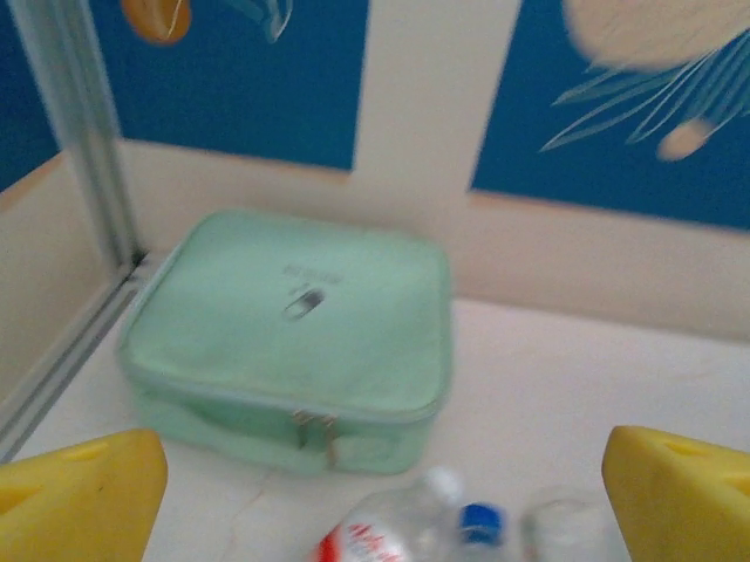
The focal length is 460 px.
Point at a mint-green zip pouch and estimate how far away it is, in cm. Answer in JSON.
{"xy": [293, 334], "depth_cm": 36.3}
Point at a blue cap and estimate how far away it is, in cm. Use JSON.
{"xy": [479, 523], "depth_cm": 31.0}
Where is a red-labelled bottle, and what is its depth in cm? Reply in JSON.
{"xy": [375, 533], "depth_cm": 27.9}
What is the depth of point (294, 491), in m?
0.354
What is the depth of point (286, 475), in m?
0.363
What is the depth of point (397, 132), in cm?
45.9
